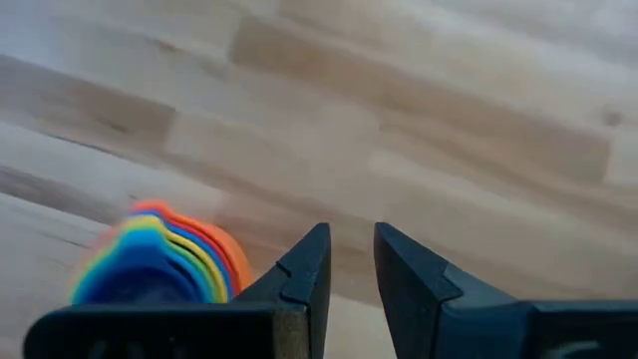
Seen from the camera, pixel (517, 105) lies at a depth of 24 cm.
Seen from the camera, pixel (522, 126) lies at a depth of 24 cm.
Seen from the camera, pixel (360, 67) lies at a depth of 24 cm.
Seen from the camera, pixel (165, 281) lies at a depth of 14 cm.
